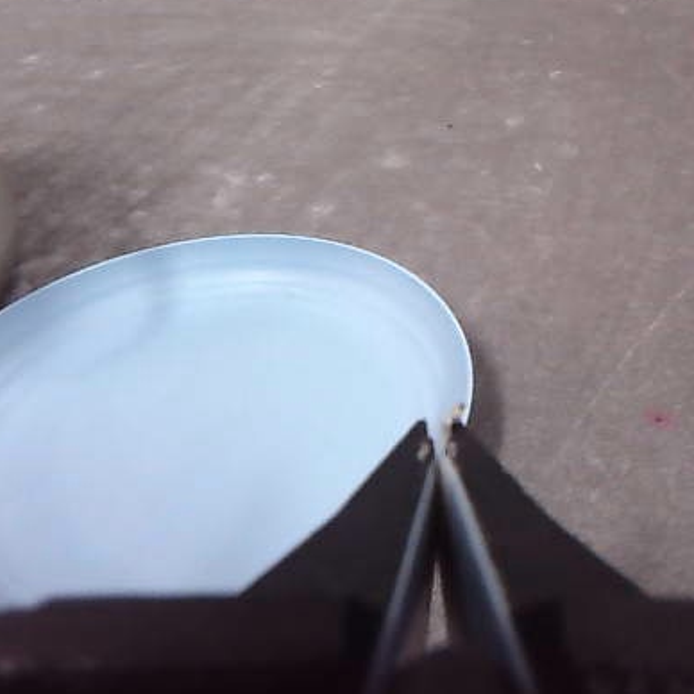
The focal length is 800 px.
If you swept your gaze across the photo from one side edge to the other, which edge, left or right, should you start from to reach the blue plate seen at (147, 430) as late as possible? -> right
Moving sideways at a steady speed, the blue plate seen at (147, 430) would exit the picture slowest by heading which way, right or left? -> right
